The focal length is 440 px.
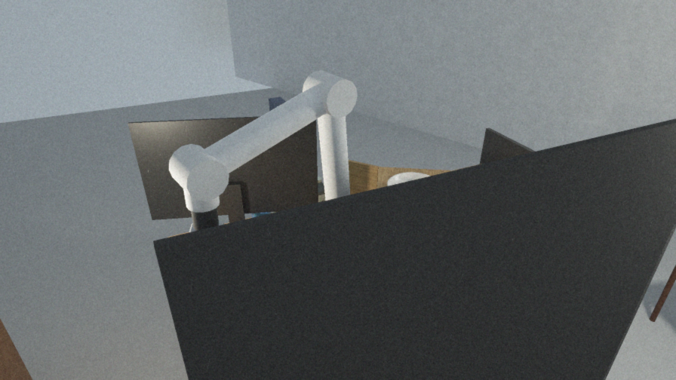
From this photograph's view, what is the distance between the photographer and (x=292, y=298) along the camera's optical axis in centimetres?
89.7

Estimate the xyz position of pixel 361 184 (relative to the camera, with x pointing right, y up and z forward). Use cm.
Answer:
(9.5, 2.3, 182.8)

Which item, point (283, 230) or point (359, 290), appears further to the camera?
point (359, 290)

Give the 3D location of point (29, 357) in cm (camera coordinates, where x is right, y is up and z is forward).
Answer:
(-152.6, -83.1, 220.1)

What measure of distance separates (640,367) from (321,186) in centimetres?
179.7

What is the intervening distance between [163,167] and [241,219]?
0.318 metres

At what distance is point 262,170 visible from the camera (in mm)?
1532

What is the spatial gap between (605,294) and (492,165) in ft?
2.849

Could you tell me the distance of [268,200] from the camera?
5.237 feet

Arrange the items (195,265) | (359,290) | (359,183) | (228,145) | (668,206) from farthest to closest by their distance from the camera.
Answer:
(359,183) > (668,206) > (359,290) > (228,145) > (195,265)

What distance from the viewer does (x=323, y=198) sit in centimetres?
184.5

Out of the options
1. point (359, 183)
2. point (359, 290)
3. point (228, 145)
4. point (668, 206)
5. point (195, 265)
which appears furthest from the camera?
point (359, 183)

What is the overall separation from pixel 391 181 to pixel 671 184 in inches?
33.42

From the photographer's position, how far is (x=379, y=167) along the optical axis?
5.748 ft

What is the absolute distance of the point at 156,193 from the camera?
60.03 inches

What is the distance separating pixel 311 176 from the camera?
1569 mm

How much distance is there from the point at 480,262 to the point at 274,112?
631 mm

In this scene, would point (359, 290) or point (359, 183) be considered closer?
point (359, 290)

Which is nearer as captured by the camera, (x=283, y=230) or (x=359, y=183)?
(x=283, y=230)

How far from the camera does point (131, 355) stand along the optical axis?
7.258 feet

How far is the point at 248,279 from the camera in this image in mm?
828

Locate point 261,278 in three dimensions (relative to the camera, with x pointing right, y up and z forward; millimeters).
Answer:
(-145, -168, 840)

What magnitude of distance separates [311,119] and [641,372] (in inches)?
86.07
